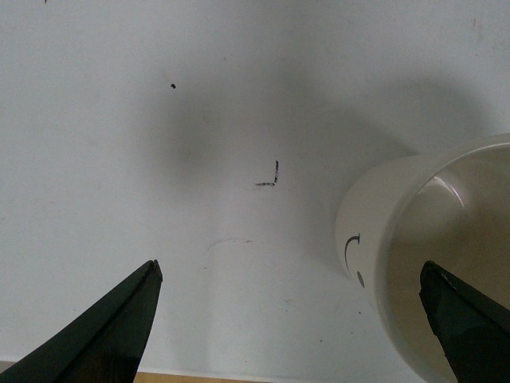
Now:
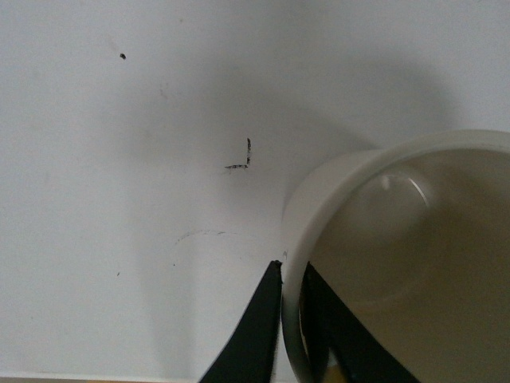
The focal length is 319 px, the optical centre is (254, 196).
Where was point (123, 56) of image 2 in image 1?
[173, 86]
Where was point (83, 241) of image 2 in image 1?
[125, 243]
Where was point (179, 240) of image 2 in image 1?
[211, 246]
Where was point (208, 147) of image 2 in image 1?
[241, 166]
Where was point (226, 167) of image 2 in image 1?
[256, 184]
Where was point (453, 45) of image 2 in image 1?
[454, 90]
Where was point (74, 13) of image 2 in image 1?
[135, 49]
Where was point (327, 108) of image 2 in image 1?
[346, 137]
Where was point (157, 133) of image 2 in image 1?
[198, 152]
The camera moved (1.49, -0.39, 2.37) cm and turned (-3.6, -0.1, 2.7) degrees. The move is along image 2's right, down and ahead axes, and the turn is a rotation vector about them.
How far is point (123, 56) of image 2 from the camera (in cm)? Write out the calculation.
Match in image 1: (173, 86)
Lens distortion: small
With the camera's turn undone = (173, 86) rotated by (3.6, 0.1, -2.7) degrees = (166, 67)
Disparity in x = 166 - 123 = 43 px
Pixels from centre = 166 - 254 = -88 px
Depth = (focal length * move right - pixels from centre * move ahead) / disparity = (319 * 1.49 - (-88) * 2.37) / 43 = (475.31 - (-208.56)) / 43 = 683.87 / 43 = 15.9 cm
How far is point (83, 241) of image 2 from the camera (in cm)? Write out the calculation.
Match in image 1: (125, 243)
Lens distortion: small
With the camera's turn undone = (125, 243) rotated by (3.6, 0.1, -2.7) degrees = (129, 229)
Disparity in x = 129 - 83 = 46 px
Pixels from centre = 129 - 254 = -125 px
Depth = (focal length * move right - pixels from centre * move ahead) / disparity = (319 * 1.49 - (-125) * 2.37) / 46 = (475.31 - (-296.25)) / 46 = 771.56 / 46 = 16.8 cm
